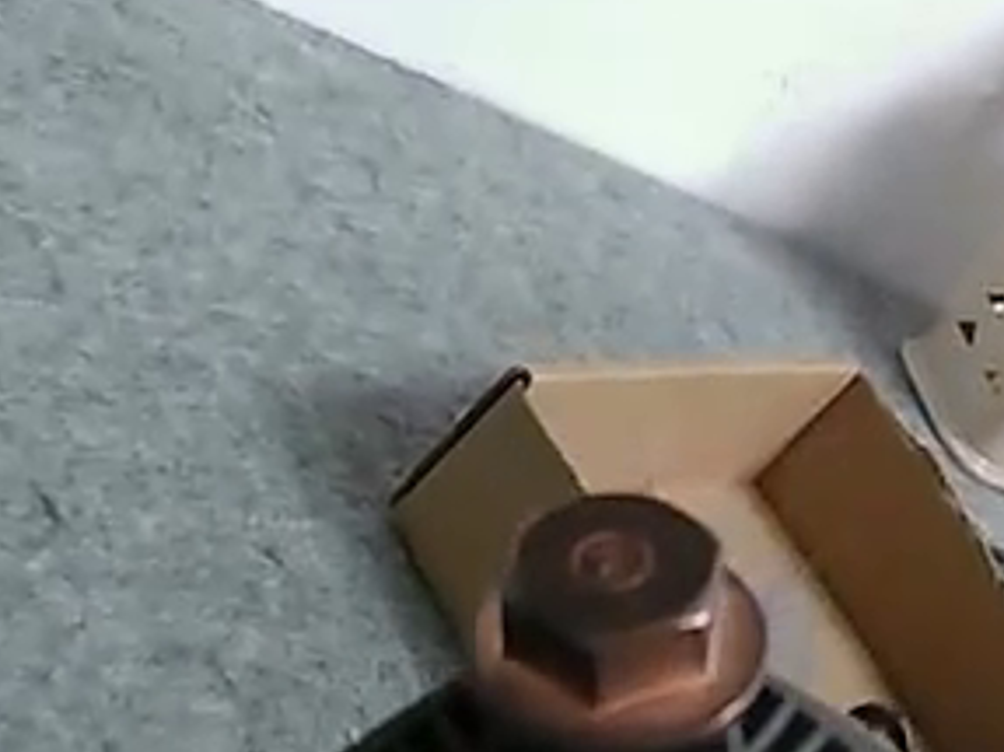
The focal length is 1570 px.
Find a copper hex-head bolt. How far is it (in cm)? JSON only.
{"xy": [620, 641], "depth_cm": 11.2}
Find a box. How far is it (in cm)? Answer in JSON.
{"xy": [862, 557], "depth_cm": 45.0}
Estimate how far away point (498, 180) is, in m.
0.507
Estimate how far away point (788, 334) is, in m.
0.582
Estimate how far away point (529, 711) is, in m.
0.116
